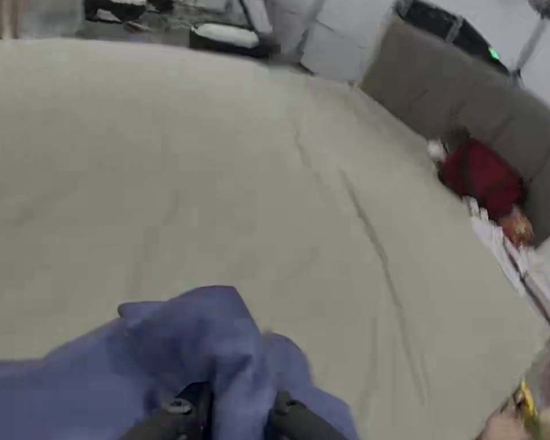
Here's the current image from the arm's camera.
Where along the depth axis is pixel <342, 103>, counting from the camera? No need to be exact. 98 cm
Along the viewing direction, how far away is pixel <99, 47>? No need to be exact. 73 cm
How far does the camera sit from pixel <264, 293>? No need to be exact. 30 cm
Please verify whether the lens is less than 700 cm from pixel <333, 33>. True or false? true
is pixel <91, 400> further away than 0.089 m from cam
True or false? true
